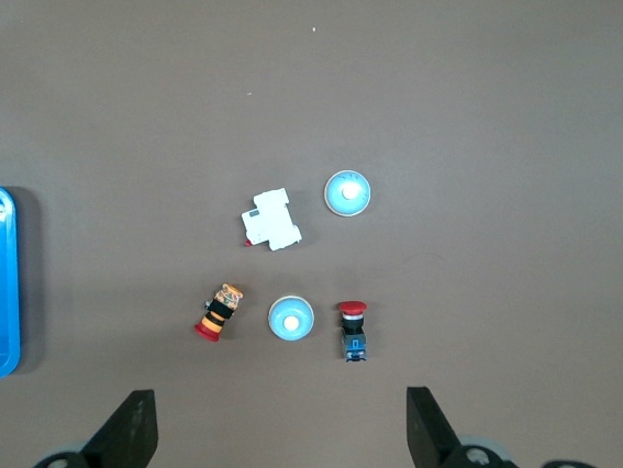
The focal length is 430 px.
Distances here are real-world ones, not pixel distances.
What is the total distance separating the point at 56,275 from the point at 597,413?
81.8 centimetres

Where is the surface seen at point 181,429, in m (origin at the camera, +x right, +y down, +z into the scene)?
(-0.188, 0.283, 0.607)

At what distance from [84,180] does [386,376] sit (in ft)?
1.677

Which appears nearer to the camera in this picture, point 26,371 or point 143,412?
point 143,412

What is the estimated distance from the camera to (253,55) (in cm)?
59.2

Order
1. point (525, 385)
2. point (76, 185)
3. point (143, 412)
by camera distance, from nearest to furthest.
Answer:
point (143, 412)
point (76, 185)
point (525, 385)

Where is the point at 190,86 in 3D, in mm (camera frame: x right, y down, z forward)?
(-168, -205, 590)

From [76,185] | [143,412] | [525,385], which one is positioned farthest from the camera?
[525,385]

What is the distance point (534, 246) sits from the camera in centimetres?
61.9

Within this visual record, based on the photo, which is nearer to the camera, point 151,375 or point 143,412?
point 143,412

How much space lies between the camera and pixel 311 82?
59.7 cm

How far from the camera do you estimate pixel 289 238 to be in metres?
0.570

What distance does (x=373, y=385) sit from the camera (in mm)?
616

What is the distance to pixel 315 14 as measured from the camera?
0.594m

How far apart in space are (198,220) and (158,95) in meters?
0.181

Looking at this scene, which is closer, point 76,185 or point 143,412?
point 143,412

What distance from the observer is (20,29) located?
1.894ft

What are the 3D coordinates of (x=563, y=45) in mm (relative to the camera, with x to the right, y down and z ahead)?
(360, -270, 610)

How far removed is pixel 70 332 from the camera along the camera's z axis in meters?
0.594

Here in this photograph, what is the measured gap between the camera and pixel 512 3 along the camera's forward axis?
605mm

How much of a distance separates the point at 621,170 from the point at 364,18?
434mm

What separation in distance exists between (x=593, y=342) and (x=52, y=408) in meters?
0.798

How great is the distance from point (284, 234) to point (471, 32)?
39.1cm
